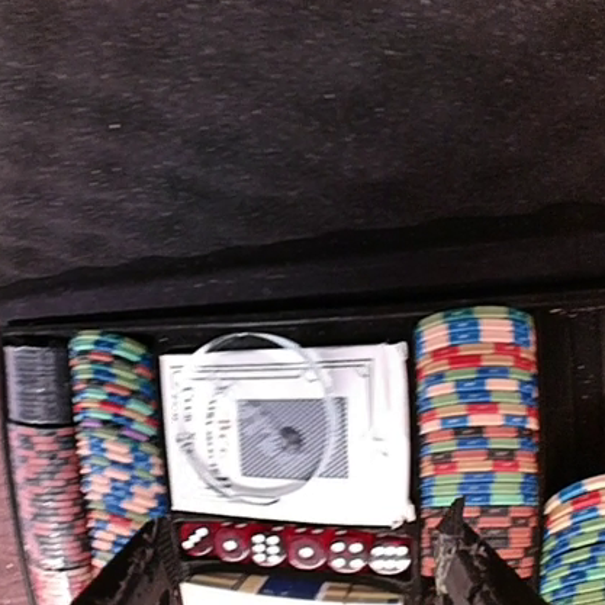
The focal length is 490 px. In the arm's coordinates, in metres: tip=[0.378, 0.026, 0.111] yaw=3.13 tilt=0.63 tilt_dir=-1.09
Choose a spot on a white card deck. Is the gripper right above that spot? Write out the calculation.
White card deck: at (391, 446)
Where the gripper would land: (371, 470)
Offset right in the image ≈ 0.006 m
Offset up in the image ≈ 0.008 m
Image right, in the arm's axes = (cos(yaw), sin(yaw)) = (cos(3.13), sin(3.13)) = (-1.000, 0.012)
Image up, in the arm's axes = (-sin(yaw), cos(yaw)) = (-0.012, -1.000)
Move = offset right × image right + offset up × image up = 0.006 × (-1.000, 0.012) + 0.008 × (-0.012, -1.000) = (-0.006, -0.008) m
Goal = tip + move = (0.378, 0.026) + (-0.006, -0.008) = (0.372, 0.018) m
Distance to move = √((-0.006)² + (-0.008)²) = 0.010 m
Lined up (within 0.02 m)? 0.010 < 0.02, so yes
